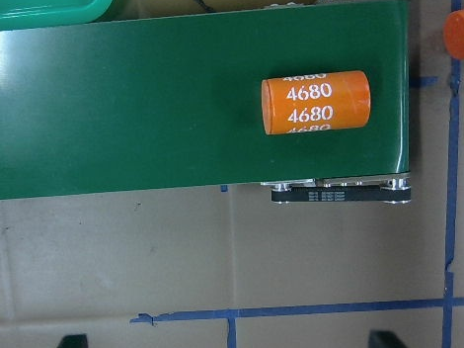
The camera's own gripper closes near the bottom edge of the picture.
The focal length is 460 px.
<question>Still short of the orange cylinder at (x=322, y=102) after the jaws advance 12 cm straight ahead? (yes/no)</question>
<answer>yes</answer>
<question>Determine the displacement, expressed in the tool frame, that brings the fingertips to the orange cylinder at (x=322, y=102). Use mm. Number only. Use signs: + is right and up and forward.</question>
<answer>[+93, +99, +219]</answer>
